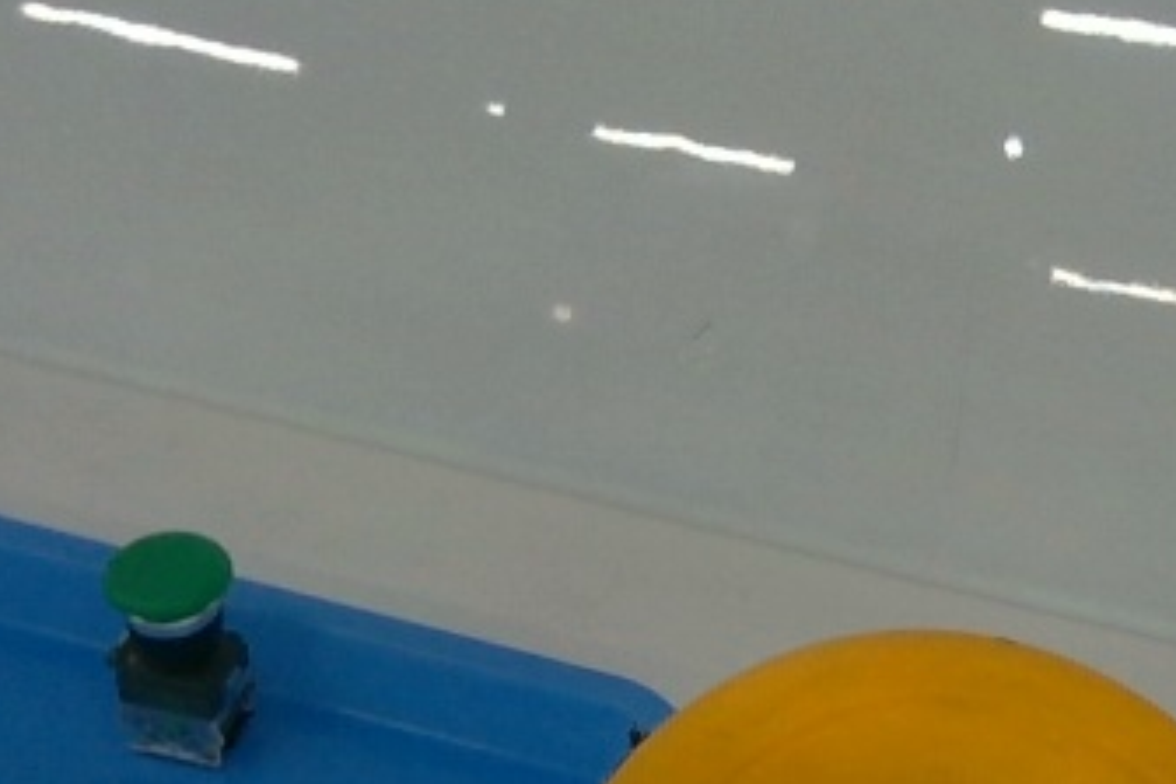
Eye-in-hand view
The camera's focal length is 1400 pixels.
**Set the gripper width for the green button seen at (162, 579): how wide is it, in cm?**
About 3.7 cm

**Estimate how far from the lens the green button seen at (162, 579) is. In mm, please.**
About 429 mm

